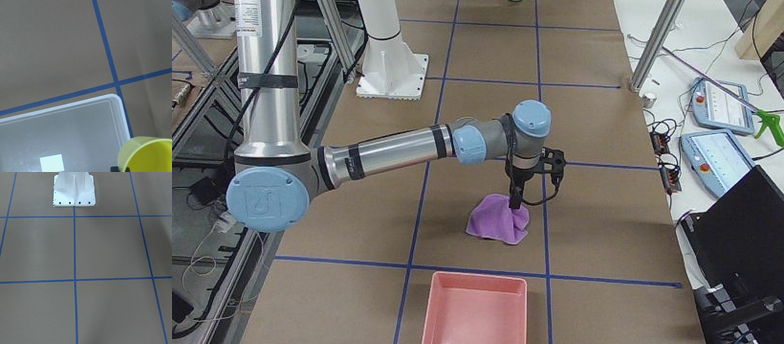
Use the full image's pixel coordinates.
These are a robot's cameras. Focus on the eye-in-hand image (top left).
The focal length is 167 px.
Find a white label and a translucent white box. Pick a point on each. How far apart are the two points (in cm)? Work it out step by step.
White label: at (51, 163), depth ≈ 32.2 cm
Translucent white box: at (65, 136), depth ≈ 32.3 cm
Offset in the image plane ≈ 5.8 cm
Depth offset = 32.3 − 32.2 = 0.1 cm
Straight-line distance = √(offset in the image plane² + depth offset²) = √(5.8² + 0.1²) = 5.8 cm
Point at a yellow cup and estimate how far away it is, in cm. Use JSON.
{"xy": [161, 157], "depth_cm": 21.5}
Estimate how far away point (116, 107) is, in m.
0.326
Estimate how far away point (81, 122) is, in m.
0.324
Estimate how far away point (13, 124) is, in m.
0.320
